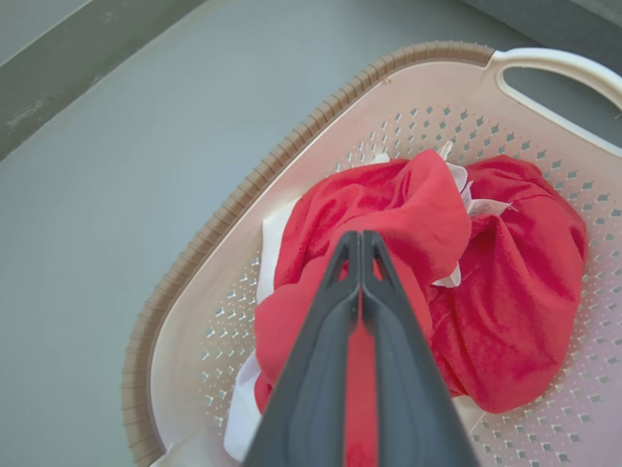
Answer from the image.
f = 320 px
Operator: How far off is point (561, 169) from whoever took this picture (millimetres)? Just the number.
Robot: 186
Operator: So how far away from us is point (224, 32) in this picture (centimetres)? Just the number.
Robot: 44.9
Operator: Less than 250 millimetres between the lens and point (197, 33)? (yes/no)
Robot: no
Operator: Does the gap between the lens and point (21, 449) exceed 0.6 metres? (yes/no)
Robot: no
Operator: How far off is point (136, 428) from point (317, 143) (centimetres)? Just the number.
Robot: 17.8
